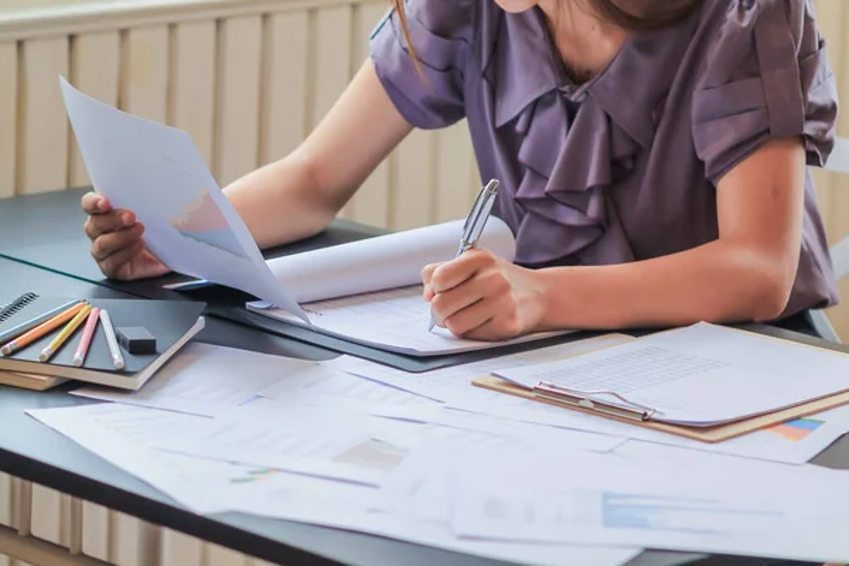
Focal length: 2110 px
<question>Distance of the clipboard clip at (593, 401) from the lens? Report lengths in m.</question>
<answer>Close to 1.565 m.</answer>
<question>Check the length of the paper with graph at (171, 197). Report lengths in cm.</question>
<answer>Best guess, 28.9 cm.</answer>
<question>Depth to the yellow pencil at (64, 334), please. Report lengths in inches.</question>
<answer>About 64.7 in from the camera.</answer>
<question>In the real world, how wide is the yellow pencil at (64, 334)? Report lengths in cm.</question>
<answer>My estimate is 0.7 cm.</answer>
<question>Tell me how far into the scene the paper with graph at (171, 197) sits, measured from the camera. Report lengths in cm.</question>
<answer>I'd say 178.8 cm.</answer>
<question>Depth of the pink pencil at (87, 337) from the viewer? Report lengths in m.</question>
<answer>1.637 m, roughly.</answer>
